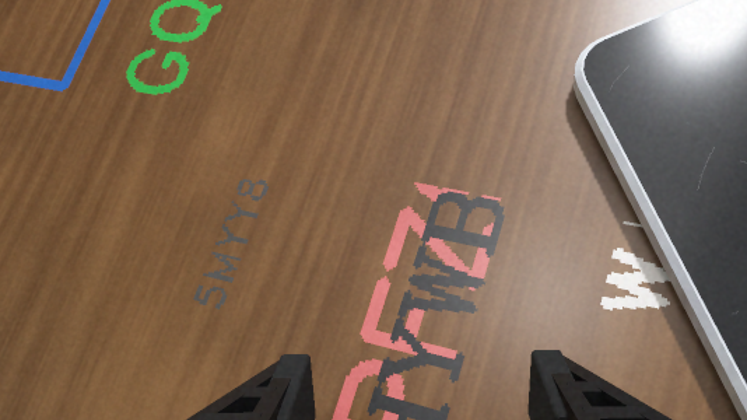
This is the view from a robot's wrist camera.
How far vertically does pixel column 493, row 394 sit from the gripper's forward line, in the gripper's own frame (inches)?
Moving 0.3 inches down aligns it.

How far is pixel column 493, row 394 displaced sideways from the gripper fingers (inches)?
Maybe 0.6 inches right.

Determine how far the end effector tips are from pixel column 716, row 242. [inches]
About 2.7 inches straight-line.

